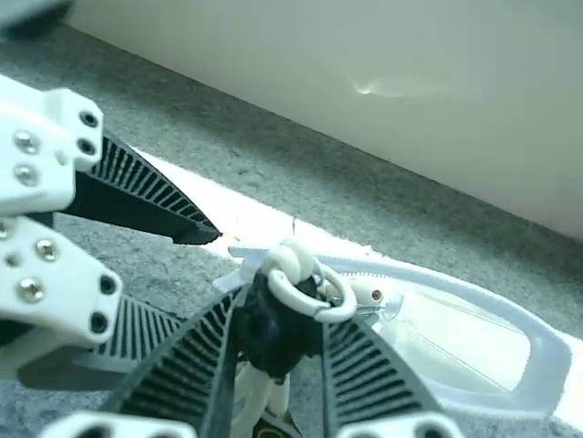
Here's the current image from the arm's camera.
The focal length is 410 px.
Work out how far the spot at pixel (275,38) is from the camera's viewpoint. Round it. About 47 cm.
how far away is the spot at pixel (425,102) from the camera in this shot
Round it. 46 cm, roughly.
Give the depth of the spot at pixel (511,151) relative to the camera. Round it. That's 47 cm.
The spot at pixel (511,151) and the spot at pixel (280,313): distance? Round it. The distance is about 45 cm.
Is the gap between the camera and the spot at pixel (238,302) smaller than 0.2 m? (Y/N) Y
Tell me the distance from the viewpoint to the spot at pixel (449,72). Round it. It's roughly 43 cm from the lens.
